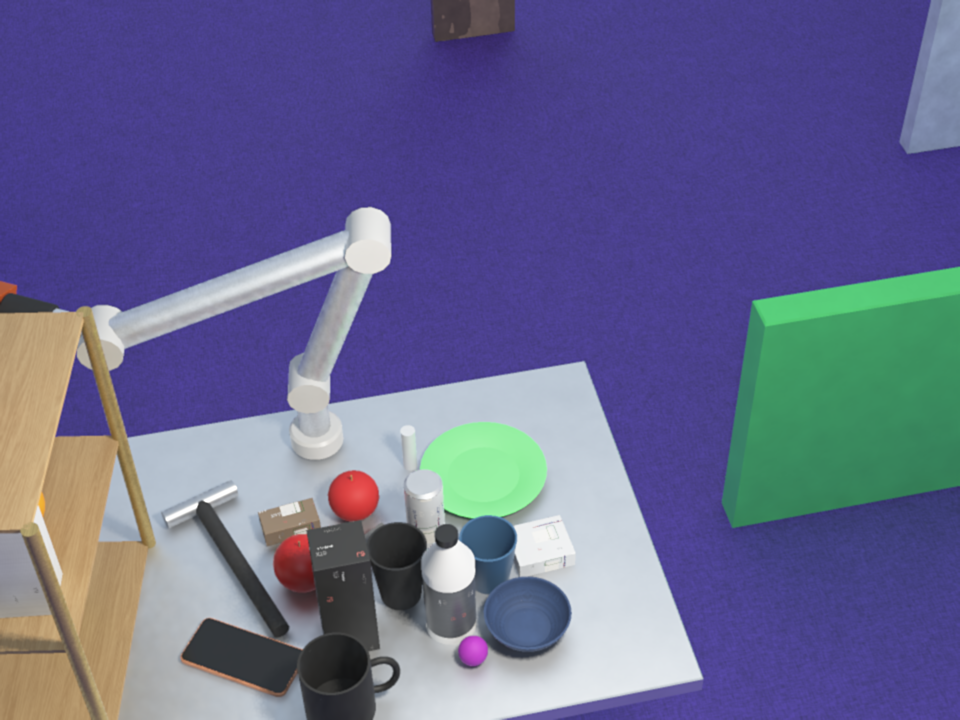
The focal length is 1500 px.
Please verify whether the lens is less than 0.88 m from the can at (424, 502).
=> No
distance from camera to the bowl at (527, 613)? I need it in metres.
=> 2.04 m
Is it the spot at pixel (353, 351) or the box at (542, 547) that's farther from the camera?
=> The spot at pixel (353, 351)
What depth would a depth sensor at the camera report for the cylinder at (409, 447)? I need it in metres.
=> 2.19 m
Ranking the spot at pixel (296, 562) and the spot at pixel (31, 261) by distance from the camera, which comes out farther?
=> The spot at pixel (31, 261)
